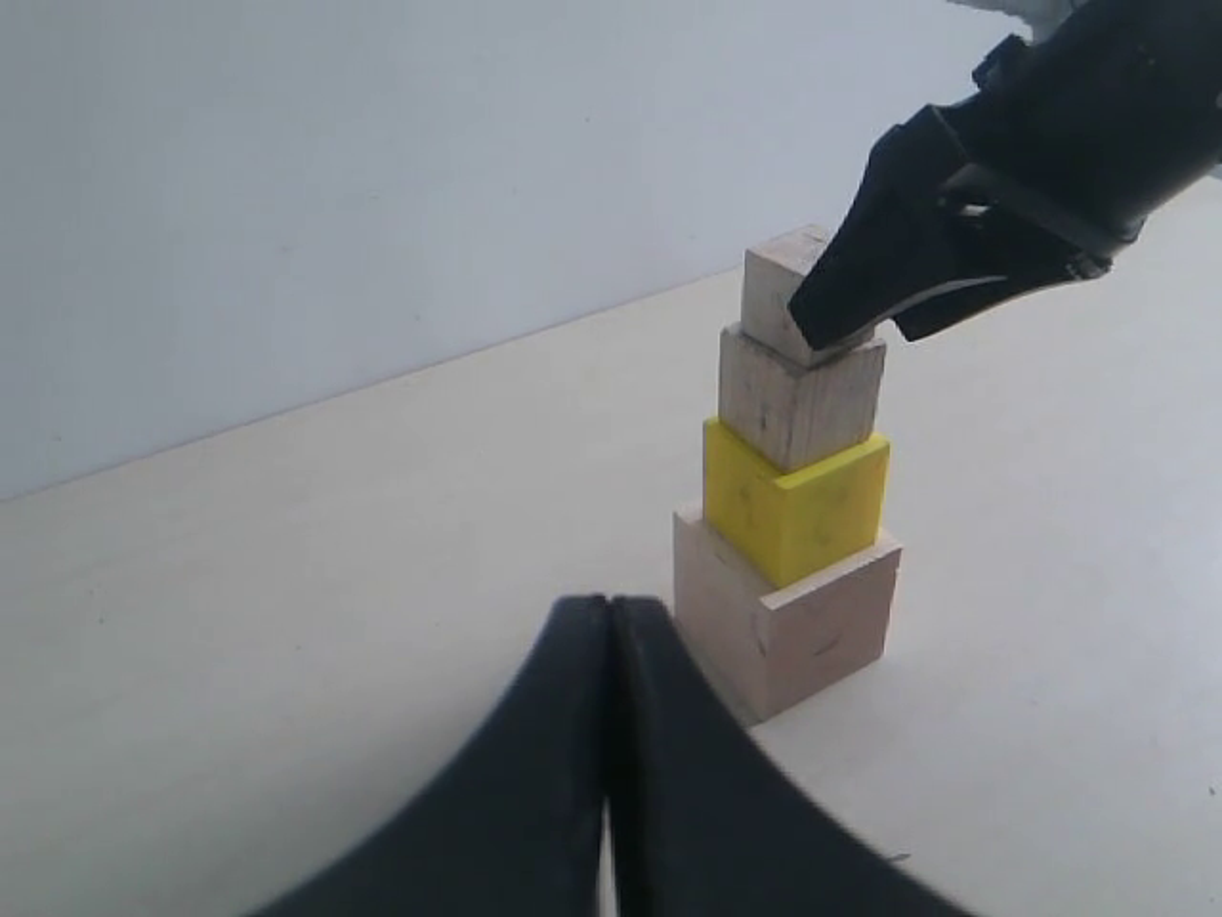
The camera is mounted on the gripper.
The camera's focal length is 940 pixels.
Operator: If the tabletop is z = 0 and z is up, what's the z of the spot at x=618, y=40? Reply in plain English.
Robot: It's 19.9 centimeters up.
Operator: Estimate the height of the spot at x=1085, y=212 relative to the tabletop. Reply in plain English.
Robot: Its height is 25.5 centimeters.
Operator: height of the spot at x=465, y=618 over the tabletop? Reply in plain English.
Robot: Its height is 0.0 centimeters.
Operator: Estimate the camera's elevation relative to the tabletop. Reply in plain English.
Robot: The camera is at 37.0 centimeters.
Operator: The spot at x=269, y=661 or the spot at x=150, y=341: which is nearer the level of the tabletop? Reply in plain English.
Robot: The spot at x=269, y=661 is lower.
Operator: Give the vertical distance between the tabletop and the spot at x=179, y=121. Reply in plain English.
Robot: Its height is 20.0 centimeters.
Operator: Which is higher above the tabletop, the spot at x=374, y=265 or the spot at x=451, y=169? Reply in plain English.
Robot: The spot at x=451, y=169 is higher.
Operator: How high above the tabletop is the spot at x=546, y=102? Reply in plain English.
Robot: Its height is 16.9 centimeters.
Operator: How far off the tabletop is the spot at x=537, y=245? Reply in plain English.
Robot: It's 7.0 centimeters up.
